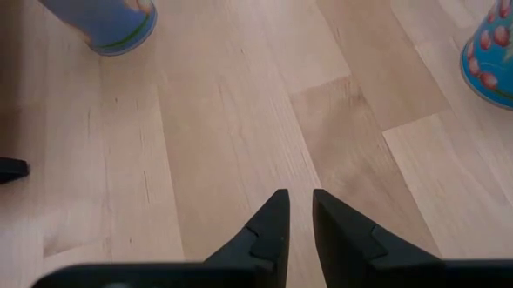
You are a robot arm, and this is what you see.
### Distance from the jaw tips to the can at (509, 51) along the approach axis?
It's 6.2 cm.

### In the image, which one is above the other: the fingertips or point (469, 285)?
The fingertips appear above point (469, 285) in the image.

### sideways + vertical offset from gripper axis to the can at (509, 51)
Move the gripper 11.1 cm right and 5.6 cm up.

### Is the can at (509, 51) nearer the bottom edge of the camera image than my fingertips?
No.

